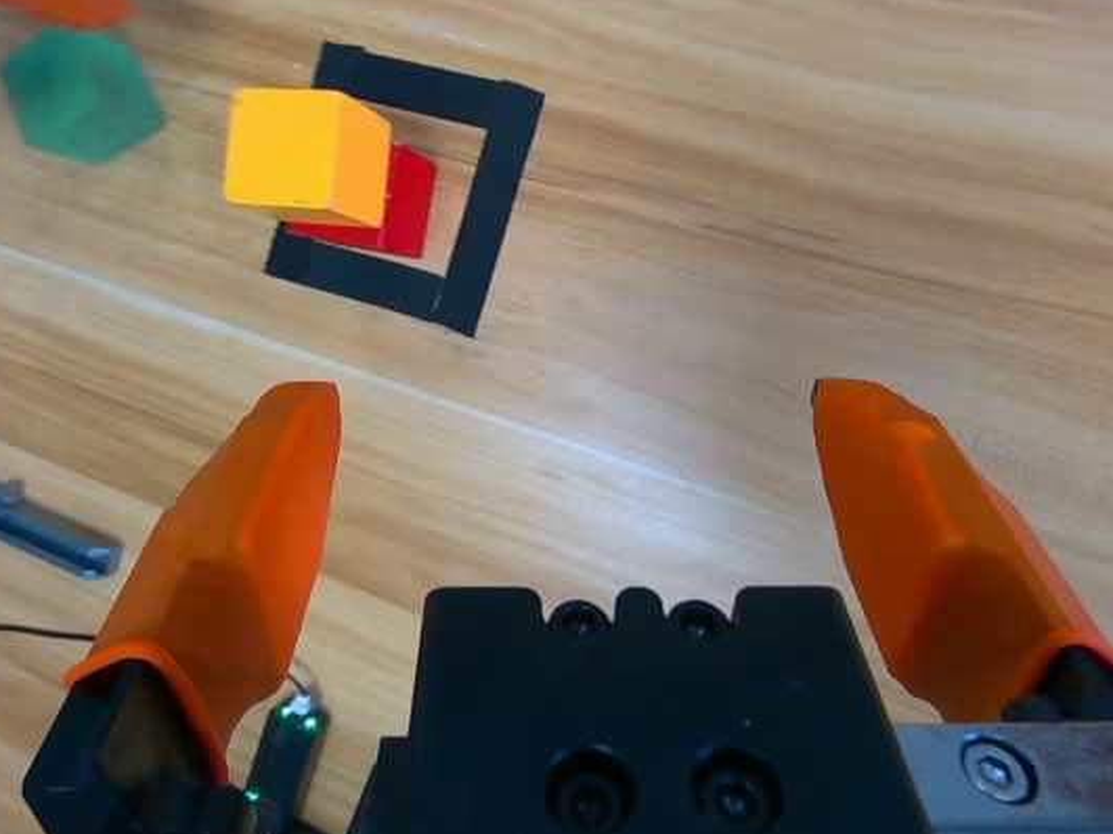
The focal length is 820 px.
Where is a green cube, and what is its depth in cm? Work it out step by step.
Pixel: (80, 93)
Edges: (18, 119), (143, 70)
Span in pixels = √((143 - 18)² + (119 - 70)²) = 134 px
Physical span ≈ 5.5 cm
Distance = focal length × physical span / span in pixels = 820 × 5.5 / 134 = 33.7 cm
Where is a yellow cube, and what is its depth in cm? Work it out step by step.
Pixel: (309, 151)
Edges: (229, 149), (388, 161)
Span in pixels = √((388 - 229)² + (161 - 149)²) = 159 px
Physical span ≈ 5.3 cm
Distance = focal length × physical span / span in pixels = 820 × 5.3 / 159 = 27.3 cm
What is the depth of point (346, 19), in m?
0.35
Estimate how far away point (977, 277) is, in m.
0.29
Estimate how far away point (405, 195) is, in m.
0.31
